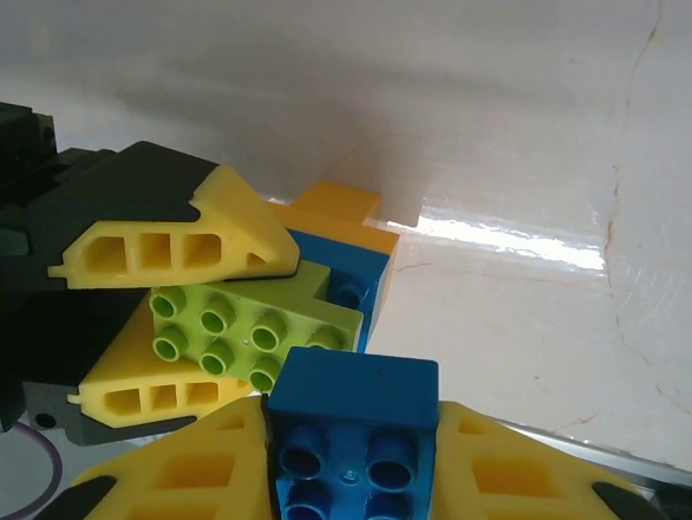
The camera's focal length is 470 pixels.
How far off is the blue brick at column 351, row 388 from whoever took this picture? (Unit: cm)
About 8.8 cm
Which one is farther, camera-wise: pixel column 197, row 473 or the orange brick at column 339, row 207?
The orange brick at column 339, row 207
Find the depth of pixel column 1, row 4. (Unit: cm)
About 22.9 cm
